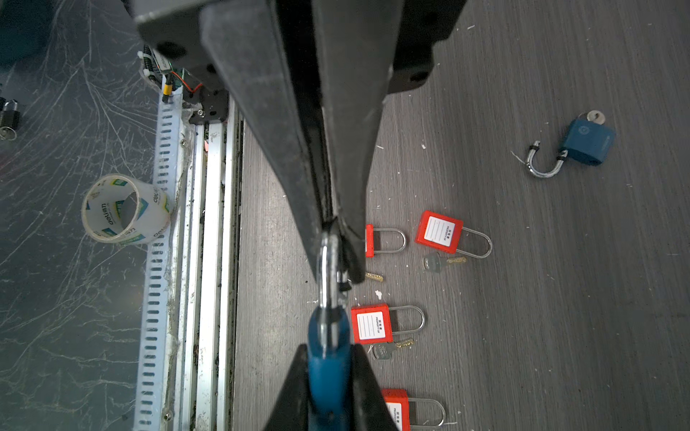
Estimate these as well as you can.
How far from pixel (606, 245) is the key at (595, 116)? Approx. 14.6 cm
Please give distance of pixel (597, 357) from pixel (452, 310). Approx. 15.8 cm
the depth at pixel (606, 245)? Approx. 28.3 cm
For my depth test, please say which of pixel (221, 69) and the key at (595, 116) is the farther object. The key at (595, 116)
please estimate depth for pixel (597, 357) Approx. 26.9 cm
Say the depth of pixel (561, 18). Approx. 32.5 cm
What's the camera's distance to pixel (583, 355)? Approx. 27.1 cm
